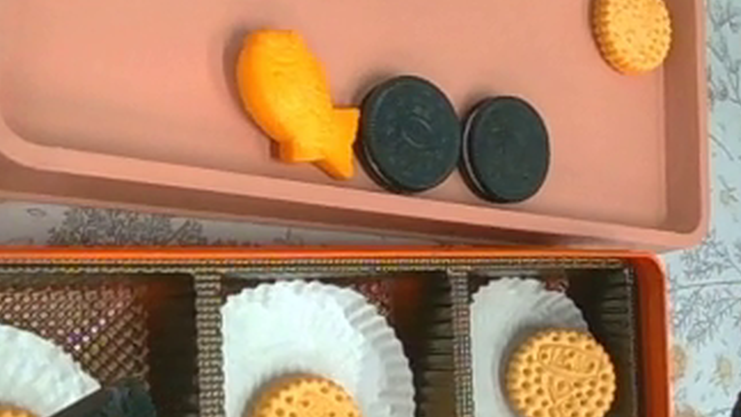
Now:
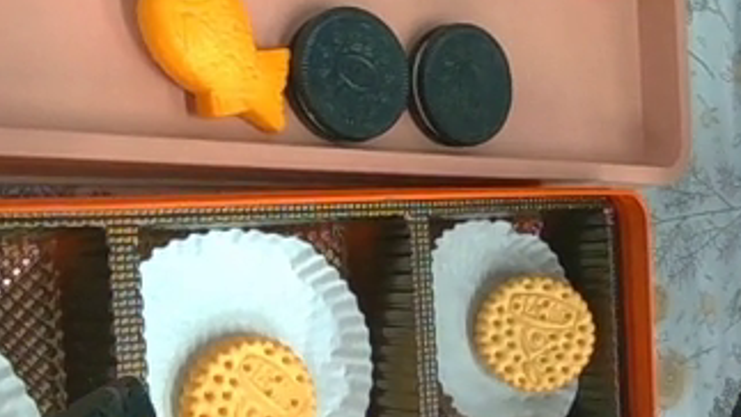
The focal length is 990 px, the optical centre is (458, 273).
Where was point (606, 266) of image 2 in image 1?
[626, 322]
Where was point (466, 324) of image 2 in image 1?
[499, 371]
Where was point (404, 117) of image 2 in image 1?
[455, 174]
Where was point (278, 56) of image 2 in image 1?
[350, 114]
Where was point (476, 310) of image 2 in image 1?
[507, 359]
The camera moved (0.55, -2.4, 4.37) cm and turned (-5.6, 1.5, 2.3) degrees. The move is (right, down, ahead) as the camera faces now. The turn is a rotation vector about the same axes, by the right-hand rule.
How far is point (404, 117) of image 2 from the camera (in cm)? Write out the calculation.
In image 1: (455, 174)
Lens distortion: small
Corrected for the turn = (455, 174) rotated by (5.6, -1.5, -2.3) degrees = (423, 76)
Parallax in y = 76 - 117 = -41 px
Pixels from centre = 76 - 273 = -197 px
Depth = (focal length × move down - pixels from centre × move ahead) / parallax = (990 × (-2.4) - (-197) × 4.37) / (-41) = (-2376 - (-860.89)) / (-41) = -1515.11 / (-41) = 37.0 cm
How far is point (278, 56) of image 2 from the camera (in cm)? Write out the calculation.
In image 1: (350, 114)
Lens distortion: small
Corrected for the turn = (350, 114) rotated by (5.6, -1.5, -2.3) degrees = (313, 17)
Parallax in y = 17 - 56 = -39 px
Pixels from centre = 17 - 273 = -256 px
Depth = (focal length × move down - pixels from centre × move ahead) / parallax = (990 × (-2.4) - (-256) × 4.37) / (-39) = (-2376 - (-1118.72)) / (-39) = -1257.28 / (-39) = 32.2 cm
